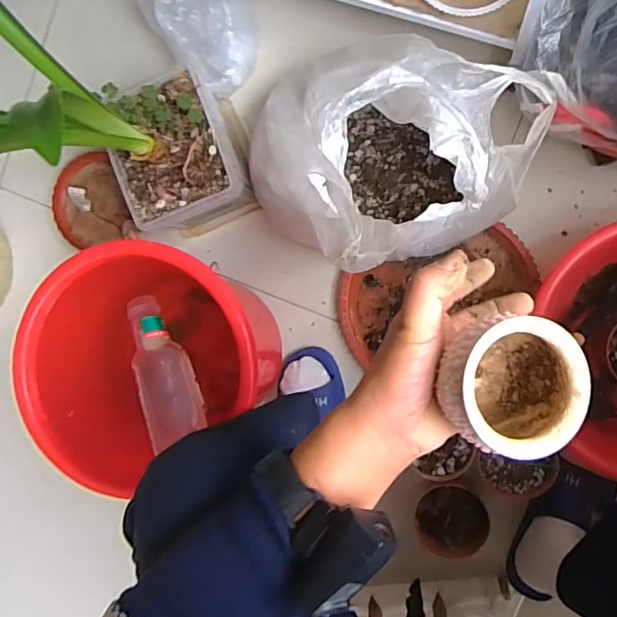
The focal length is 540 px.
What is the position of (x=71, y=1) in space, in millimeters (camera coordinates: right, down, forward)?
(-423, -553, 1008)

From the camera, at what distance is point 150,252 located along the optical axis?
650 mm

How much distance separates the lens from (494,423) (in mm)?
367

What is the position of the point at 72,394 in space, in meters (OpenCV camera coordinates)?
(-0.308, 0.113, 0.729)

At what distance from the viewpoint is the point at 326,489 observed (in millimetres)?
349

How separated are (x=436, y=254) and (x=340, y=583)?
575mm

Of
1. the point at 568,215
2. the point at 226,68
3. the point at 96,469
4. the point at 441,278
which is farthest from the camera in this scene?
the point at 226,68

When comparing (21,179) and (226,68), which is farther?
(21,179)

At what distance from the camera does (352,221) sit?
570 mm

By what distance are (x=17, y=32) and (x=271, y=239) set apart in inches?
16.15

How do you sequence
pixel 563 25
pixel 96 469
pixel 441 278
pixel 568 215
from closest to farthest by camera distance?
pixel 441 278, pixel 563 25, pixel 96 469, pixel 568 215

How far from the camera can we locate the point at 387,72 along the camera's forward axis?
0.61 meters

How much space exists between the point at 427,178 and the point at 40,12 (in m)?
0.95

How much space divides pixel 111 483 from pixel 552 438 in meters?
0.56

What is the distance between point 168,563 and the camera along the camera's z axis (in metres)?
0.35

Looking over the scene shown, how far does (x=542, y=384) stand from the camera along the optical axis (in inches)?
13.97

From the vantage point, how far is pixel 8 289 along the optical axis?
0.98 m

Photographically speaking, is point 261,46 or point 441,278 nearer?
point 441,278

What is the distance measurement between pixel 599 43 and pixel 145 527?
24.79 inches

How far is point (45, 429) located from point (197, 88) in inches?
19.60

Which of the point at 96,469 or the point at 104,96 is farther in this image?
the point at 104,96

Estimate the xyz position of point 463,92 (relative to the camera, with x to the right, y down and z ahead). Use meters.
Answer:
(0.172, -0.238, 0.583)

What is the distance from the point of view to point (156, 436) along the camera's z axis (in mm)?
661
